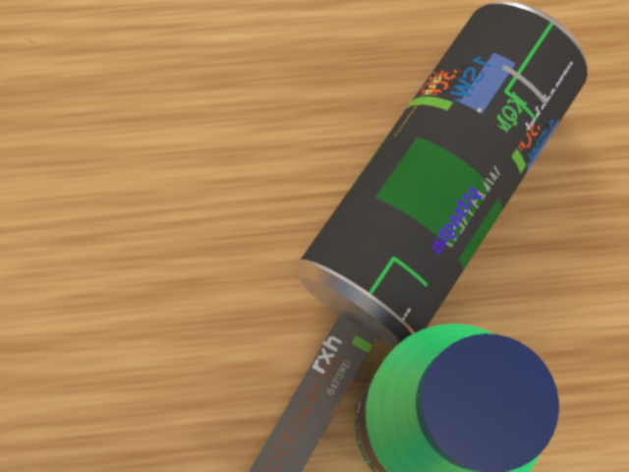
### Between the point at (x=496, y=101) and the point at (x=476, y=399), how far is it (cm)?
14.9 cm.

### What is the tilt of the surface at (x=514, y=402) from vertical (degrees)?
90 degrees.

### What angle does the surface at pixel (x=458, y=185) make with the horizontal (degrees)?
18 degrees.

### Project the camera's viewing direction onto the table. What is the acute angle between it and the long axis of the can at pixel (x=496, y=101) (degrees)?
35 degrees.

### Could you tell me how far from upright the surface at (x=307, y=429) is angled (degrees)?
90 degrees.

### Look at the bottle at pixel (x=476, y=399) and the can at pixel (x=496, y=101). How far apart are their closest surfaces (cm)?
0.4 cm.

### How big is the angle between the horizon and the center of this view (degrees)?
75 degrees.

